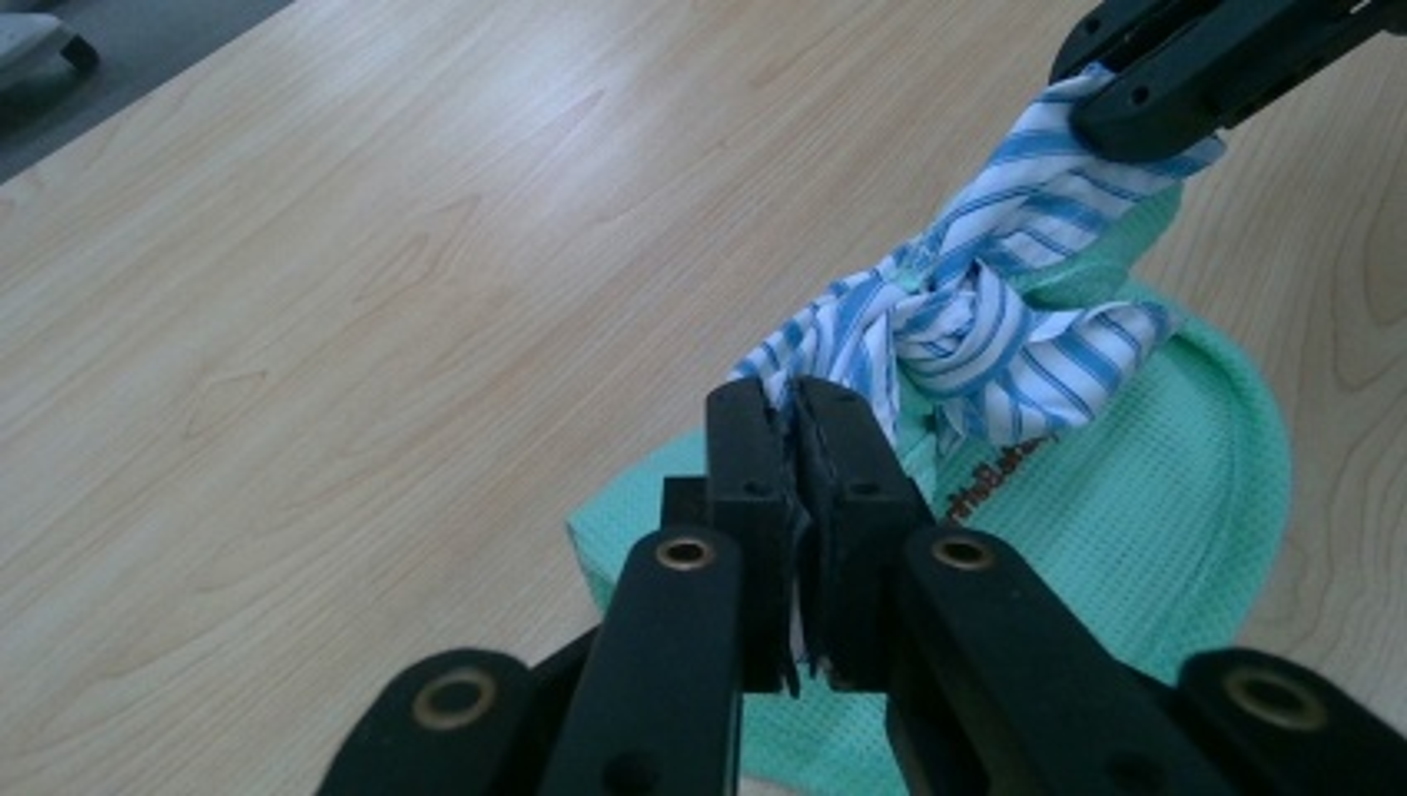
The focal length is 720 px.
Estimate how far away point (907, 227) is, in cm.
24.8
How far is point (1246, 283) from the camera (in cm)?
22.3
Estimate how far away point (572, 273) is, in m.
0.252
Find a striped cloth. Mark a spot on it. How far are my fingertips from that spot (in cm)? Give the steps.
Where the fingertips would meet: pixel (765, 446), depth ≈ 11.4 cm
Striped cloth: pixel (1017, 369), depth ≈ 14.0 cm
Ahead = object depth - fingertip depth = 14.0 - 11.4 = 2.6 cm
Right of the fingertips ≈ 5.1 cm
Down from the fingertips ≈ -1.3 cm
Distance = sqrt(ahead^2 + right^2 + down^2) = sqrt(2.6^2 + 5.1^2 + (-1.3)^2) = 5.9 cm
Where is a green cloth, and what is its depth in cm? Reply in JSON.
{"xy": [1139, 505], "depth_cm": 18.7}
